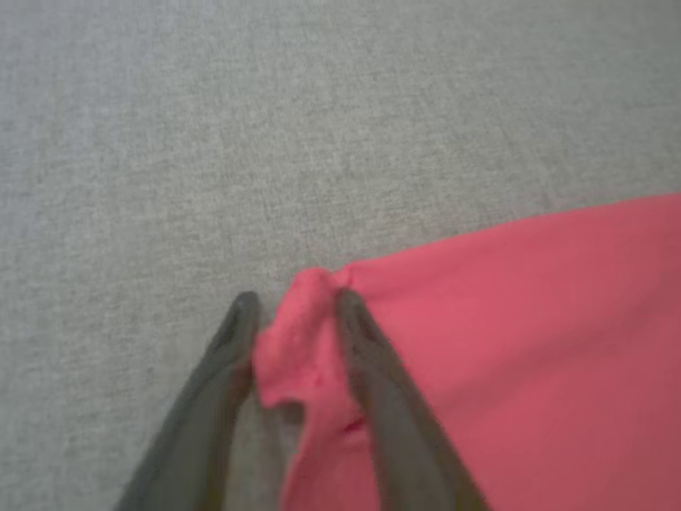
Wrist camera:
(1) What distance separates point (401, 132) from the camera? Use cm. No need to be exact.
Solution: Approximately 13 cm.
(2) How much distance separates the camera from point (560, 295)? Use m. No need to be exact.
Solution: Approximately 0.11 m.
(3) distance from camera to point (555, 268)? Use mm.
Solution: Approximately 117 mm.
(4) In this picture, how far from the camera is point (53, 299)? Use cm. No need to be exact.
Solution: Approximately 9 cm.
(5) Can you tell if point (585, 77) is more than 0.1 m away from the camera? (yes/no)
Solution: Yes.
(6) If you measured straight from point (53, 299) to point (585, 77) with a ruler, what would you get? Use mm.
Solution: Approximately 210 mm.
